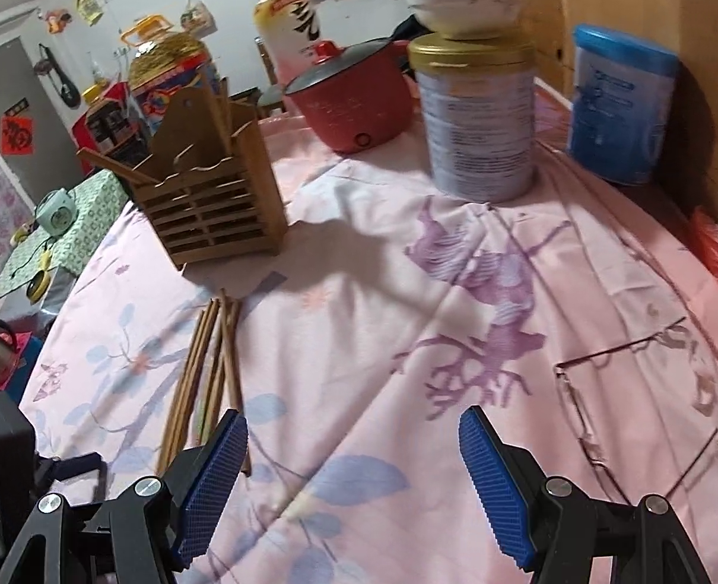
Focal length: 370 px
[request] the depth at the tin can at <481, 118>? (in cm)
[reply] 30.7 cm
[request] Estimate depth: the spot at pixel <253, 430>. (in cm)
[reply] 25.8 cm
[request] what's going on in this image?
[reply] A gripper is open over a floral cloth with a bundle of sticks and a pair of glasses lying on it, and kitchen items stand behind them.
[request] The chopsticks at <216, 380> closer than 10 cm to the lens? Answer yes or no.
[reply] No
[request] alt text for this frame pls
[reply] A two-fingered gripper faces a cloth-covered table with chopsticks, a slatted wooden holder, a pot and canisters.
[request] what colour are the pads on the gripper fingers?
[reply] Blue
